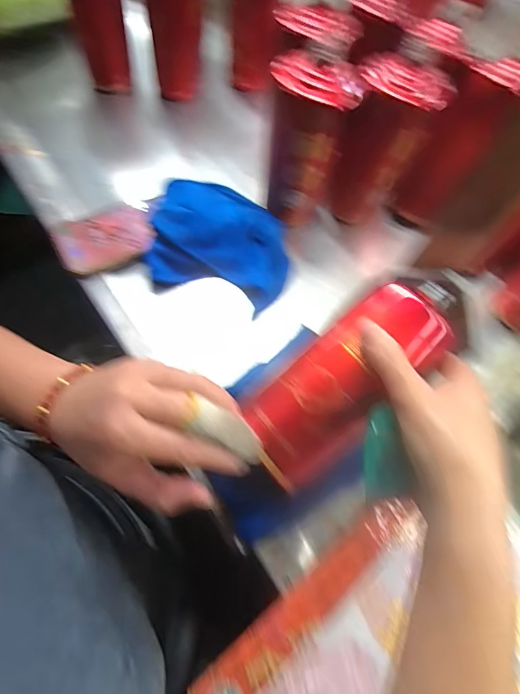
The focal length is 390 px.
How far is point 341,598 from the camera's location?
315 mm

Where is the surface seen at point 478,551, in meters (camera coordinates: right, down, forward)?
(0.106, 0.098, 0.199)

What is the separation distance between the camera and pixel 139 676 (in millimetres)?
233

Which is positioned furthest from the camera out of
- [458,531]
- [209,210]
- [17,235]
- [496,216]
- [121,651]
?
[17,235]

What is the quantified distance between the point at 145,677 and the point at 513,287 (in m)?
0.476

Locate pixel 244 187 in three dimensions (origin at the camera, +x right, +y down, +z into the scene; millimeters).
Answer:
(-23, -224, 521)

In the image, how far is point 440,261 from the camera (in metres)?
0.320

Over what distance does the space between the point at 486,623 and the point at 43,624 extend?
0.218m

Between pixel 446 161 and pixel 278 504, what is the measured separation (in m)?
0.375

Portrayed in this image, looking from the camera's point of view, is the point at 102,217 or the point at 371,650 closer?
the point at 371,650

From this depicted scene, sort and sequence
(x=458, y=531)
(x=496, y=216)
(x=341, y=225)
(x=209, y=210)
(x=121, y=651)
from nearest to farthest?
(x=458, y=531) → (x=121, y=651) → (x=496, y=216) → (x=209, y=210) → (x=341, y=225)

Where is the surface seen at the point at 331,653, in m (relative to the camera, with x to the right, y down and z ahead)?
(0.051, 0.221, 0.300)

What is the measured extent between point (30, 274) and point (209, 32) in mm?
686

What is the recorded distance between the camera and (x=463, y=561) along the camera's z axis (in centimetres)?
20.1

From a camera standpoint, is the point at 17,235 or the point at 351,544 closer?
the point at 351,544

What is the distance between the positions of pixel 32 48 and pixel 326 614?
2.443 feet

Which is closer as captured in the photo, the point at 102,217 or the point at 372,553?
the point at 372,553

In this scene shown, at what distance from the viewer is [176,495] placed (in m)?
0.250

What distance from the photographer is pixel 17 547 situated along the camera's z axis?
224mm

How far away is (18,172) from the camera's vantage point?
449mm

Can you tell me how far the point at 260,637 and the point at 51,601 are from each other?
160 millimetres

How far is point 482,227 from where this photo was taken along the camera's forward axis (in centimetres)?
27.6

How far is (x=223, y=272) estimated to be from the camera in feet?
1.411
